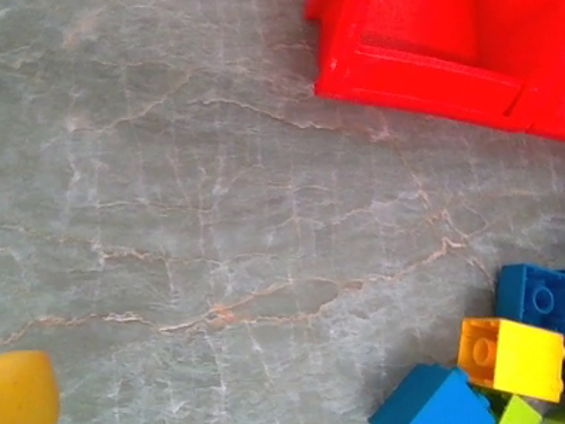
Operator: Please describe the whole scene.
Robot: A grey, stone-like surface with irregular veins fills most of the view, and its centre is clear of objects. A red plastic object extends into the upper right corner, while blue, yellow and green toy bricks are grouped in the lower right. A smooth yellow-orange object is partly visible at the lower left edge.
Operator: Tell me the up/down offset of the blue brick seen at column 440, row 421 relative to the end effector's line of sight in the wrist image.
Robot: 131 millimeters down
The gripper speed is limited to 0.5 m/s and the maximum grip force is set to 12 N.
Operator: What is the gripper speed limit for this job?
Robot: 0.5 m/s
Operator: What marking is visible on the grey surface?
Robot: Pale and rust-coloured veins
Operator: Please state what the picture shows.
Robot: The picture shows a grey veined surface with a red plastic object at the top right, coloured toy bricks at the bottom right and a rounded yellow-orange object at the bottom left.
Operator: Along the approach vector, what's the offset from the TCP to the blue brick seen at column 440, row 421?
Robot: approximately 101 millimeters
